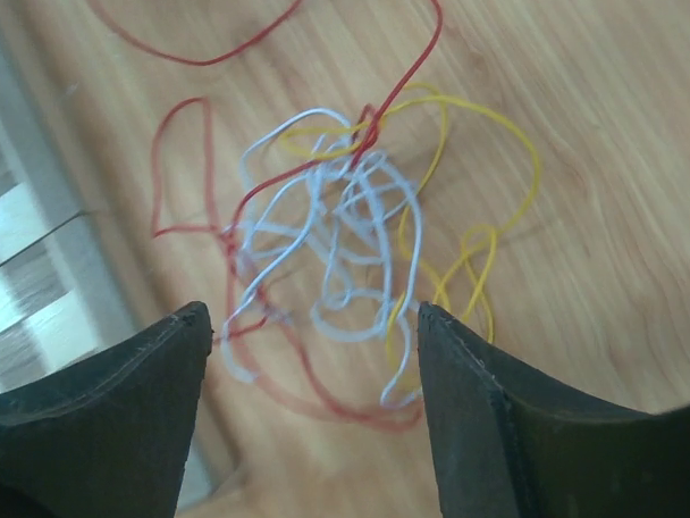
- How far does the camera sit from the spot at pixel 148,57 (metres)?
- 0.240 m, roughly.
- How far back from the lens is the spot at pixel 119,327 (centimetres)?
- Estimated at 22.2 cm.
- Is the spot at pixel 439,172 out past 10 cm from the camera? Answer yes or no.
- yes
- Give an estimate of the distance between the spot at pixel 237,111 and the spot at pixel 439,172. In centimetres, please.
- roughly 10.0 cm
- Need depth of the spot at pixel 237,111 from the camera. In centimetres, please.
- The depth is 23.3 cm.
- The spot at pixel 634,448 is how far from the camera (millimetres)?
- Close to 45 mm.
